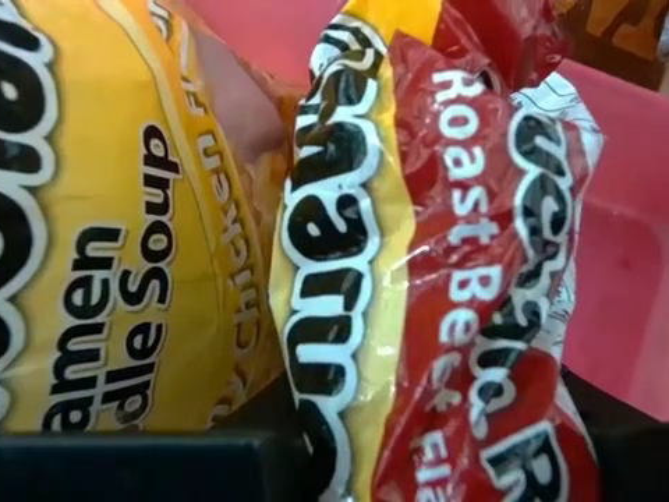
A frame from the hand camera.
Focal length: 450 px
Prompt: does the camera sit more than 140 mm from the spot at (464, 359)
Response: no

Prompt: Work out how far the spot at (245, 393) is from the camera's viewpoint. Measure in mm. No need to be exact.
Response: around 99 mm

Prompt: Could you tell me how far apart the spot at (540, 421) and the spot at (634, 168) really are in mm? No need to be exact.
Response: around 118 mm

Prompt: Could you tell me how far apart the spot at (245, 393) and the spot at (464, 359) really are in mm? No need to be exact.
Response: around 57 mm

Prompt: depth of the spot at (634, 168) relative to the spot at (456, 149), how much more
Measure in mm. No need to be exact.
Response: around 79 mm

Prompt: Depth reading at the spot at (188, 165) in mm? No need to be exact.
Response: around 75 mm

